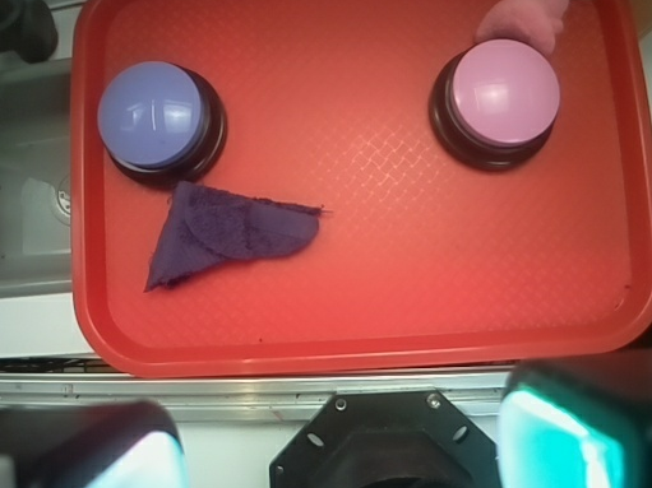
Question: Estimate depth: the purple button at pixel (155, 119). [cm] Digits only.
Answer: 25.9

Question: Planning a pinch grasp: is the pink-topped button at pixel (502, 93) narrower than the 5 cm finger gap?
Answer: nope

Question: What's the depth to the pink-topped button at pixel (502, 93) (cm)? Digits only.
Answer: 25.6

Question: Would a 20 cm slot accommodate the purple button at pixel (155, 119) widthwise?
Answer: yep

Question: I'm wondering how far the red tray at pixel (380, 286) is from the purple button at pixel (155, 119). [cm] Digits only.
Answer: 18.0

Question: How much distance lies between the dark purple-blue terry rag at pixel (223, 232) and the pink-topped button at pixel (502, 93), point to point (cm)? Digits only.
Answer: 19.4

